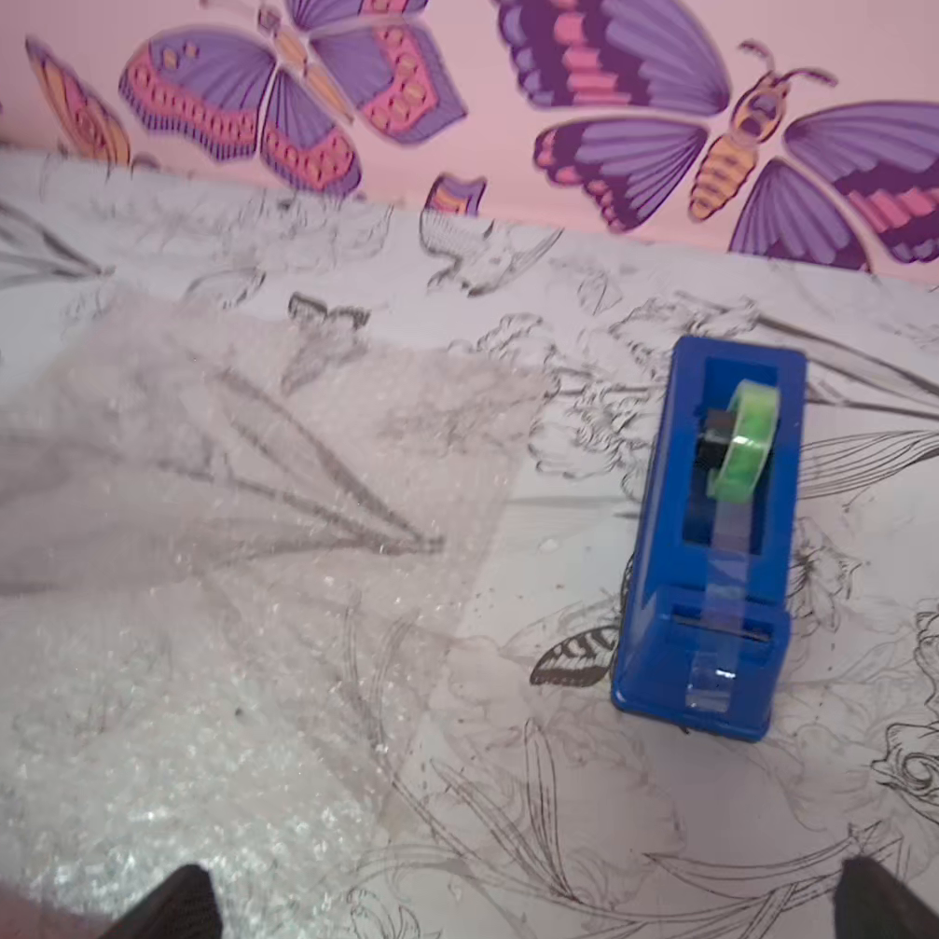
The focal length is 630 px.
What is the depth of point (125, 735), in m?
0.258
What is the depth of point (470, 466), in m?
0.335
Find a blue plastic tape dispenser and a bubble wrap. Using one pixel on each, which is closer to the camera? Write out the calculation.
Blue plastic tape dispenser: pixel (707, 621), depth ~ 20.4 cm
Bubble wrap: pixel (91, 668), depth ~ 27.5 cm
Comparison: 20.4 < 27.5
Closer to the camera: blue plastic tape dispenser
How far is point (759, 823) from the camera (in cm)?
23.2
